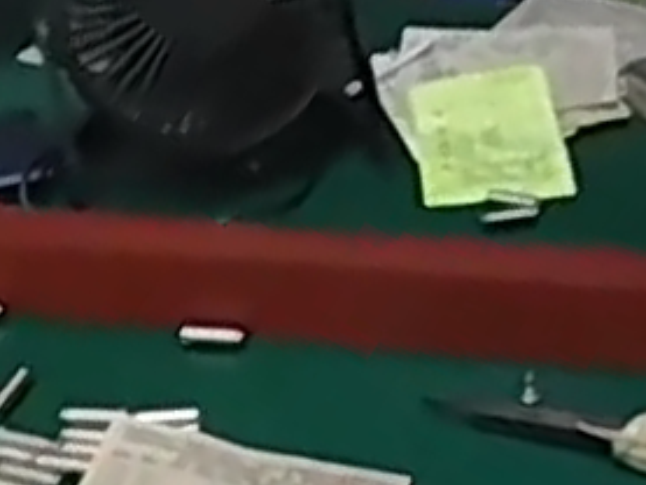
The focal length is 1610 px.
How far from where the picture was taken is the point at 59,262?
0.64 m

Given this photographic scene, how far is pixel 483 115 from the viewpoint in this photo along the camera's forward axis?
0.73 meters

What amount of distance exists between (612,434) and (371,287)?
11.1cm

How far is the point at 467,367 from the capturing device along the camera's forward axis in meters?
0.60

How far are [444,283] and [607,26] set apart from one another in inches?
10.39

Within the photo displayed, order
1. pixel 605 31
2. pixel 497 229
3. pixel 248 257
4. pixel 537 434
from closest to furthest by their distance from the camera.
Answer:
pixel 537 434 < pixel 248 257 < pixel 497 229 < pixel 605 31

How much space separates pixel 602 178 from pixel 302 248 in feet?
0.57

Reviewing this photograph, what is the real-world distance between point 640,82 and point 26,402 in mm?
318

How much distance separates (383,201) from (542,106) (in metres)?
0.09

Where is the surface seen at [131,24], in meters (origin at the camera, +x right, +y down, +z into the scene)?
(-0.085, -0.097, 0.721)

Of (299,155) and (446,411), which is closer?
(446,411)

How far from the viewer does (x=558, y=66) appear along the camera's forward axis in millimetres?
803

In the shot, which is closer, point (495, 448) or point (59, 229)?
point (495, 448)

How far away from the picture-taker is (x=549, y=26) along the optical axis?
2.670ft

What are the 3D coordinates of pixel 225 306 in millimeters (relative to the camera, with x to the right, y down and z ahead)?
(-38, 25, 620)

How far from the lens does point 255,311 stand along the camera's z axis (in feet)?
2.03

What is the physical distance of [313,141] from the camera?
30.53 inches

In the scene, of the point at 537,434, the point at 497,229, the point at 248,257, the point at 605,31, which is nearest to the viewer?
the point at 537,434

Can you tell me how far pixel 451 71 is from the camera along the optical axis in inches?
30.74

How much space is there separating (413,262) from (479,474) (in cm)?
8.7

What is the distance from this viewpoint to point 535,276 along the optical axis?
1.900 ft

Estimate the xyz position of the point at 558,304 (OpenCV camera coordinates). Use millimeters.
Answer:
(85, 22, 582)

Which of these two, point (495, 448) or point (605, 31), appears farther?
point (605, 31)
